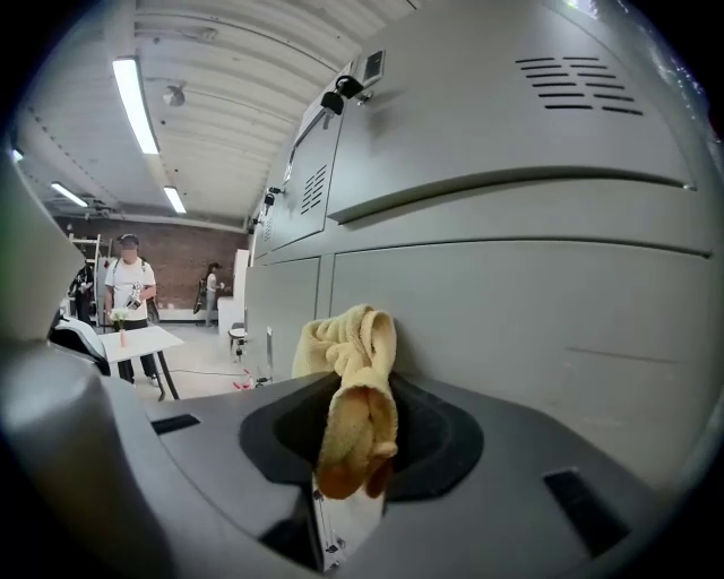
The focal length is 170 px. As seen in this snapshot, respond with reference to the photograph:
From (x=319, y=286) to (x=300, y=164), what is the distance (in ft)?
0.924

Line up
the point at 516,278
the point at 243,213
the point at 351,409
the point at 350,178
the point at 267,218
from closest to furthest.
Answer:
the point at 516,278
the point at 351,409
the point at 350,178
the point at 267,218
the point at 243,213

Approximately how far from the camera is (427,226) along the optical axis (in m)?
0.097

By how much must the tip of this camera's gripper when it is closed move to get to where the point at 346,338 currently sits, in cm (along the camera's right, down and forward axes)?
(-0.4, -1.9, 0.4)

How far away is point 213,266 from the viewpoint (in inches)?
149.49

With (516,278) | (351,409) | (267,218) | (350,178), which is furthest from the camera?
(267,218)

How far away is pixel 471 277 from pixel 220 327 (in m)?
4.548

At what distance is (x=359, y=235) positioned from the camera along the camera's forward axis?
0.144m

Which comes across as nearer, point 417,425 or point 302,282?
point 417,425

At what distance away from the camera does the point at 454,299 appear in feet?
0.278

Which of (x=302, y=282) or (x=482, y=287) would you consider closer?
(x=482, y=287)

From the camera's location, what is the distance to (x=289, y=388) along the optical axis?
73mm

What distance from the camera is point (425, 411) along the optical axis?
6.6 centimetres

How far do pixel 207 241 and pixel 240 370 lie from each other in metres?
3.898

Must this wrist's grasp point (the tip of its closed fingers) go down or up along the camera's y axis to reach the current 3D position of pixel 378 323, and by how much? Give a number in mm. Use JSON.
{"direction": "up", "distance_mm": 29}

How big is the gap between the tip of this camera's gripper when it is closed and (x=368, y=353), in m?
0.017

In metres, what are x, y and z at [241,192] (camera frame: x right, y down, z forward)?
(-2.449, -1.903, 2.727)

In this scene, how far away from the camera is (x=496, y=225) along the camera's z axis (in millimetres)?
69

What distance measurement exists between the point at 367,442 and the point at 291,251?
27.1 cm

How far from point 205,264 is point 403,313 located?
566.1 centimetres

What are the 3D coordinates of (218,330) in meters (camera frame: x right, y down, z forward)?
(-3.246, 0.968, 3.087)

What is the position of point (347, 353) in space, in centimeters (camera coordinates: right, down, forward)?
(-1.0, 4.1, 10.3)

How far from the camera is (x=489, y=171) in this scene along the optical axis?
0.209ft

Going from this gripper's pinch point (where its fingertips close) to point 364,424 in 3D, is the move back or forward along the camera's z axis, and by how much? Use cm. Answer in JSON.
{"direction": "back", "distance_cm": 1.9}

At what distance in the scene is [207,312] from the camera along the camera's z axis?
3650 mm

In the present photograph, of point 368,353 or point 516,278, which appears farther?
point 368,353

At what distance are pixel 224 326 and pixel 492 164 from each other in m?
4.554
